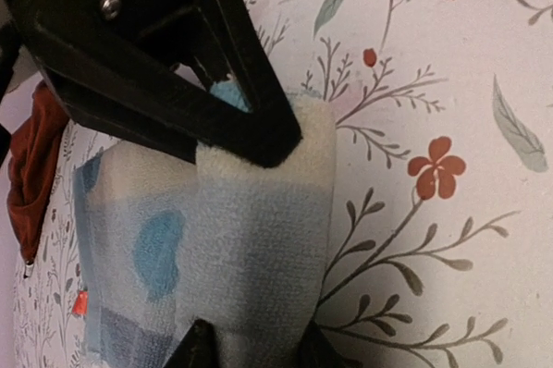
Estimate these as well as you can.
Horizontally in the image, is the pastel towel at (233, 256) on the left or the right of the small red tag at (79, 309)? right
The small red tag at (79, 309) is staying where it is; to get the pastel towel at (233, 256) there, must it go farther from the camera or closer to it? farther
